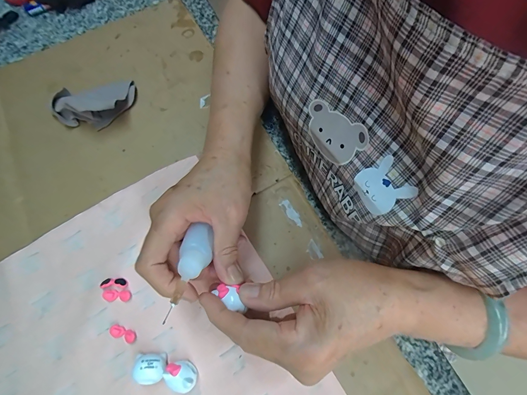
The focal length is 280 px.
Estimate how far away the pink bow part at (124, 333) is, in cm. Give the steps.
Endpoints: (109, 328), (136, 339)
Physical size ~ 2.6 cm
Size in the image = sqrt((136 - 109)**2 + (339 - 328)**2) = 29 px
Depth = focal length * physical size / size in the image = 280 * 2.6 / 29 = 25.1 cm
